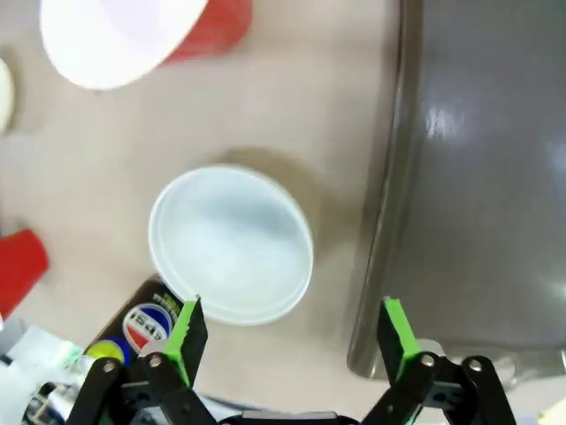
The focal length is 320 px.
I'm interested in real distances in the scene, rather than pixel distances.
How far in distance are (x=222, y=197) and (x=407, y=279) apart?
6.16 inches

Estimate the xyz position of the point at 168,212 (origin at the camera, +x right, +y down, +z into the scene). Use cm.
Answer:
(-8.1, -0.4, 21.5)

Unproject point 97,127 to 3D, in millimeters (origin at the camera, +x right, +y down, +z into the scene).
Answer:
(-161, -79, 237)

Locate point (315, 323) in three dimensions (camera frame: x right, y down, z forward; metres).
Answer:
(0.028, 0.092, 0.271)

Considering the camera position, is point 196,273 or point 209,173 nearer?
point 209,173

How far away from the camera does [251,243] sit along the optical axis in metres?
0.25

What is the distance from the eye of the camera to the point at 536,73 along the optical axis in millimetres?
152

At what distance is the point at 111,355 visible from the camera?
192 millimetres

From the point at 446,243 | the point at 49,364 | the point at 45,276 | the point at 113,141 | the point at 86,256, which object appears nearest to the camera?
the point at 446,243

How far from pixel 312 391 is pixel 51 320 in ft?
1.29

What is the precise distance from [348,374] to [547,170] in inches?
10.18

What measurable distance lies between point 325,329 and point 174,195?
0.17 m

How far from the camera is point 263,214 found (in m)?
0.24

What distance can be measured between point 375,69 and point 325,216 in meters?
0.11

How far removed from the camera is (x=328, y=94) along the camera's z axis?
195mm

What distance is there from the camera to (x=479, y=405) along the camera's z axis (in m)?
0.07

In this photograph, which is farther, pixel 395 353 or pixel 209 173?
pixel 209 173

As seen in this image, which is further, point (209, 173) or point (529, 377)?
point (529, 377)

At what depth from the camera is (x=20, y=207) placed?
300 millimetres

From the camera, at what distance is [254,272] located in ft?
0.86

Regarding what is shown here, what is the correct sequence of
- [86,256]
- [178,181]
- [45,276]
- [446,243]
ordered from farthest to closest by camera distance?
[45,276] → [86,256] → [446,243] → [178,181]

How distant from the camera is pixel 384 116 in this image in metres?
0.19

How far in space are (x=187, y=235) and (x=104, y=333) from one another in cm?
10.5
